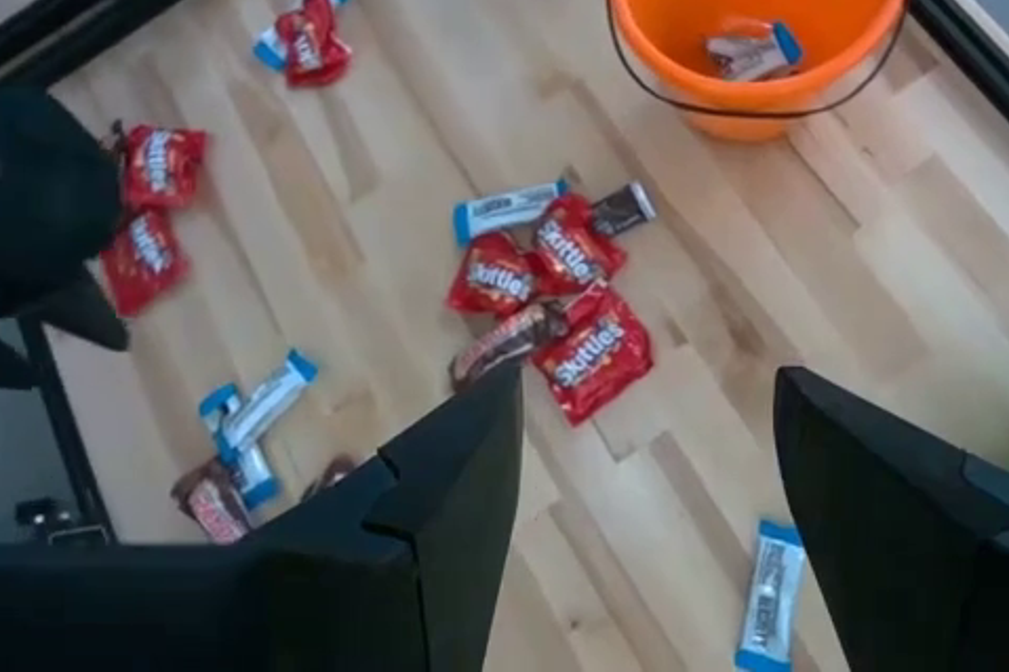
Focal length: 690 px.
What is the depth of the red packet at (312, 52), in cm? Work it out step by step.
Real size ~ 6.5 cm
Edges: (297, 11), (325, 83)
Size in the image = sqrt((325 - 297)**2 + (83 - 11)**2) = 77 px
Distance = focal length * real size / size in the image = 690 * 6.5 / 77 = 58.2 cm
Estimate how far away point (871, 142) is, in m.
0.49
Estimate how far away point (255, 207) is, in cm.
56.8
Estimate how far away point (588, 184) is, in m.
0.52
